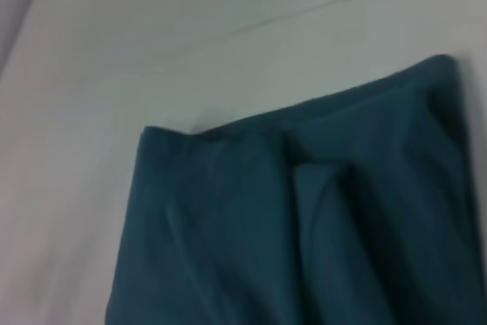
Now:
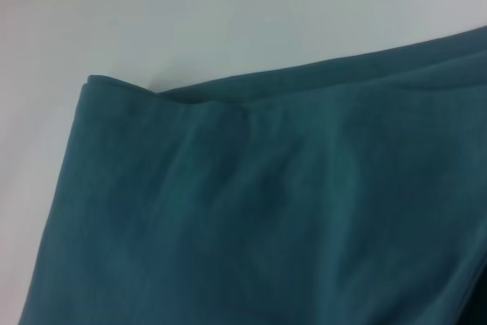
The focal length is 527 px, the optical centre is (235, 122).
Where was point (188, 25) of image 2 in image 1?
[215, 85]
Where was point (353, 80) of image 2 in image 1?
[322, 116]
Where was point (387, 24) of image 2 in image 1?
[345, 72]
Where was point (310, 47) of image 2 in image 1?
[295, 94]
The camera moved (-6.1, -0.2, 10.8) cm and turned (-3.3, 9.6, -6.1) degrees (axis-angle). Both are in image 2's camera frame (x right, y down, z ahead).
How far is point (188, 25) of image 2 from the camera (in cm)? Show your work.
Match in image 1: (215, 85)
Lens distortion: small
Without the rotation = (215, 85) rotated by (3.3, -9.6, 6.1) degrees = (131, 47)
Parallax in x = 131 - 188 = -57 px
Pixels from centre = 131 - 235 = -104 px
Depth = (focal length * move right - pixels from centre * move ahead) / parallax = (527 * (-6.1) - (-104) * 10.8) / (-57) = (-3214.7 - (-1123.2)) / (-57) = -2091.5 / (-57) = 36.7 cm
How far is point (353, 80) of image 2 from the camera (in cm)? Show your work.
Match in image 1: (322, 116)
Lens distortion: small
Without the rotation = (322, 116) rotated by (3.3, -9.6, 6.1) degrees = (235, 90)
Parallax in x = 235 - 353 = -118 px
Pixels from centre = 235 - 235 = 0 px
Depth = (focal length * move right - pixels from centre * move ahead) / parallax = (527 * (-6.1) - 0 * 10.8) / (-118) = (-3214.7 - 0) / (-118) = -3214.7 / (-118) = 27.2 cm
